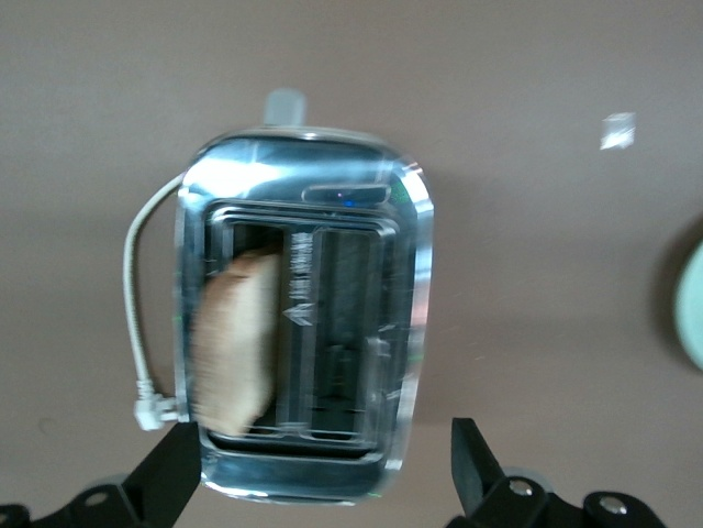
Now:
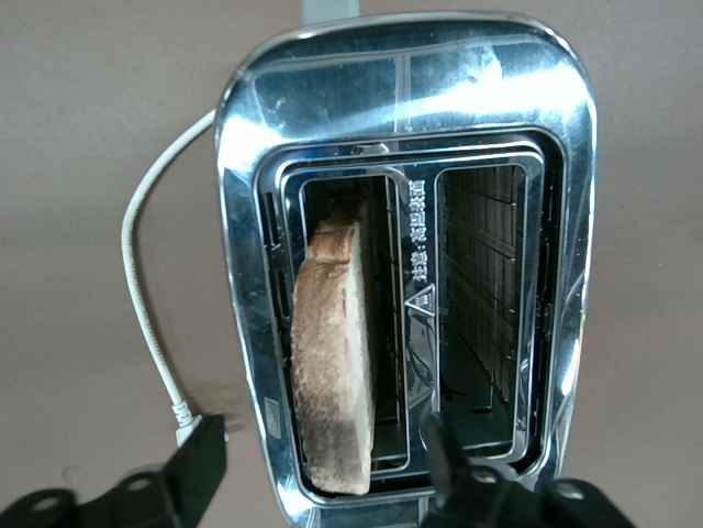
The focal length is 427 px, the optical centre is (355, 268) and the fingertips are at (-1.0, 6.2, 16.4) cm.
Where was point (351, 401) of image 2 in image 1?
[228, 363]
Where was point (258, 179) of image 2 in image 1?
[206, 216]
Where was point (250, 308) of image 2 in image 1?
[186, 298]
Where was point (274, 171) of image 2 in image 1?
[216, 213]
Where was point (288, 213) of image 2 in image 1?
[221, 241]
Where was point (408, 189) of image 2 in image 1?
[300, 238]
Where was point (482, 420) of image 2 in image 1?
[345, 418]
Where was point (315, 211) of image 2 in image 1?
[246, 245]
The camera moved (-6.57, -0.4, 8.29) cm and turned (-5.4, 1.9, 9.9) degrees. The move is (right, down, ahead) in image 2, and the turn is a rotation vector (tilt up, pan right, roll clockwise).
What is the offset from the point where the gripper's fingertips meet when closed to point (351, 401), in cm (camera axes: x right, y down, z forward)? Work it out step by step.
In image 1: (228, 363)
Lens distortion: small
Without the rotation = (228, 363) rotated by (5.4, -1.9, -9.9) degrees = (230, 344)
Disparity in x = 230 − 351 = -121 px
Pixels from centre = 230 − 355 = -125 px
Depth = (focal length × move right − pixels from centre × move ahead) ÷ disparity = (427 × (-6.57) − (-125) × 8.29) ÷ (-121) = (-2805.39 − (-1036.25)) ÷ (-121) = -1769.14 ÷ (-121) = 14.6 cm
Right of the camera = (x − centre x) × depth ÷ focal length = (351 − 355) × 14.6 ÷ 427 = -0.1 cm
Down from the camera = (y − centre y) × depth ÷ focal length = (401 − 268) × 14.6 ÷ 427 = 4.5 cm
Offset = (right, down, depth) − fingertips = (-0.1, 4.5, 14.6) − (-1.0, 6.2, 16.4) = (0.9, -1.7, -1.8) cm
Is that point where the fingertips would close? no
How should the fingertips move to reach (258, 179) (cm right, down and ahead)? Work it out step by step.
In image 1: (206, 216)
Lens distortion: small
Without the rotation = (206, 216) rotated by (5.4, -1.9, -9.9) degrees = (177, 202)
Disparity in x = 177 − 258 = -81 px
Pixels from centre = 177 − 355 = -178 px
Depth = (focal length × move right − pixels from centre × move ahead) ÷ disparity = (427 × (-6.57) − (-178) × 8.29) ÷ (-81) = (-2805.39 − (-1475.62)) ÷ (-81) = -1329.77 ÷ (-81) = 16.4 cm
Right of the camera = (x − centre x) × depth ÷ focal length = (258 − 355) × 16.4 ÷ 427 = -3.7 cm
Down from the camera = (y − centre y) × depth ÷ focal length = (179 − 268) × 16.4 ÷ 427 = -3.4 cm
Offset = (right, down, depth) − fingertips = (-3.7, -3.4, 16.4) − (-1.0, 6.2, 16.4) = (-2.7, -9.6, 0.0) cm
Is that point where the fingertips would close? no
